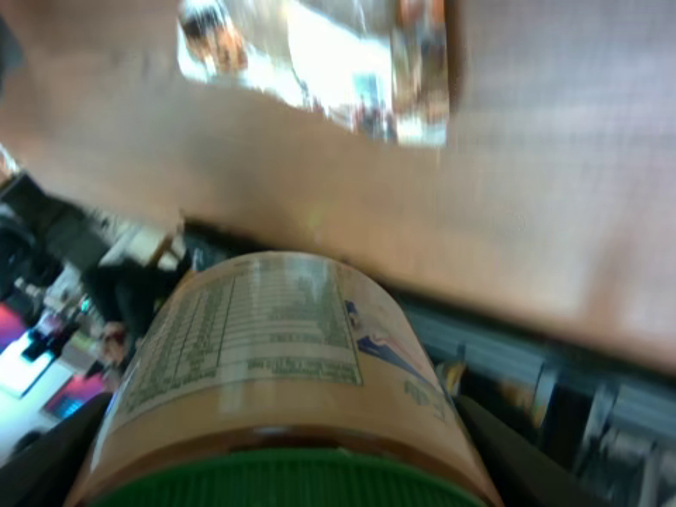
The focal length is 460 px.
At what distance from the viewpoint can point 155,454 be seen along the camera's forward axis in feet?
0.191

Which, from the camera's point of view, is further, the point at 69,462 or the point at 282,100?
the point at 282,100

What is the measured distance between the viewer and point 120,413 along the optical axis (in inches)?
2.74

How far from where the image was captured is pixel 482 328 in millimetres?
359

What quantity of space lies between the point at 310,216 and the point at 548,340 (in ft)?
0.653

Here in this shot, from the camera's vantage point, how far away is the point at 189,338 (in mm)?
81

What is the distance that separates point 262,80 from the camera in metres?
0.247

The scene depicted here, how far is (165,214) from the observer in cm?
53.2

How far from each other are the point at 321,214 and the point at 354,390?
30.0 centimetres

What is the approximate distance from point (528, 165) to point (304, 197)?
6.71 inches

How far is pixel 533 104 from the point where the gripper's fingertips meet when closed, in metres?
0.179

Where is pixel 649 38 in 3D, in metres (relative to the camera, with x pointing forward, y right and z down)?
(0.169, 0.109, -0.075)

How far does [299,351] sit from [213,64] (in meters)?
0.219

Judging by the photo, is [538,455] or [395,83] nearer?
[538,455]

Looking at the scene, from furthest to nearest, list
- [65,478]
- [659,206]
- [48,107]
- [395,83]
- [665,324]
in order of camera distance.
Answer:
[48,107]
[665,324]
[659,206]
[395,83]
[65,478]

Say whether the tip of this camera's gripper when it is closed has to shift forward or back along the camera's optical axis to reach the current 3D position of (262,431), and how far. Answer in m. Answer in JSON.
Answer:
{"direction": "back", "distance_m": 0.035}

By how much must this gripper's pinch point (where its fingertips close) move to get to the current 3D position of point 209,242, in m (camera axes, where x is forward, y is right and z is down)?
(0.396, -0.133, -0.046)

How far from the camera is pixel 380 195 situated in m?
0.308

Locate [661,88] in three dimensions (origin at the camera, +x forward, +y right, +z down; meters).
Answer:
(0.180, 0.120, -0.062)

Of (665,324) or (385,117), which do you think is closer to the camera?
(385,117)

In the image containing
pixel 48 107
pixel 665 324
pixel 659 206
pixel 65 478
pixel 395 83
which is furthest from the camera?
pixel 48 107

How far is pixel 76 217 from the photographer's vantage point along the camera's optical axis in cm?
328.4

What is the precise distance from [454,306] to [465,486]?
1.034ft

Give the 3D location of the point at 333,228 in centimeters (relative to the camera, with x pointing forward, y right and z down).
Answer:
(37.0, -0.5, -2.0)

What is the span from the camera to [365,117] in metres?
0.234

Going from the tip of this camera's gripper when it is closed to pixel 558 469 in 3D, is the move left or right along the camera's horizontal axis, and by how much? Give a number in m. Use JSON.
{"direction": "right", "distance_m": 0.040}

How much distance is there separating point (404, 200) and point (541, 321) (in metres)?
0.131
